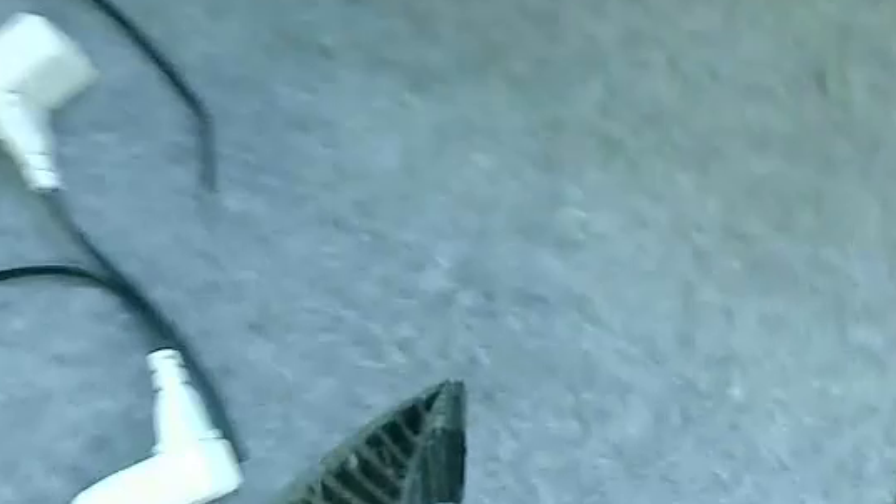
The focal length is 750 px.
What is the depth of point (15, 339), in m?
0.296
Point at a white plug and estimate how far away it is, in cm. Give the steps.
Location: (29, 69)
Opposite edges: (5, 147), (48, 21)
Size in pixels = √((48 - 5)² + (147 - 21)²) = 133 px
Actual size ≈ 5.1 cm
Depth = focal length · actual size / size in pixels = 750 · 5.1 / 133 = 28.8 cm
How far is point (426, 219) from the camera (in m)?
0.300
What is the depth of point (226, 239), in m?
0.300
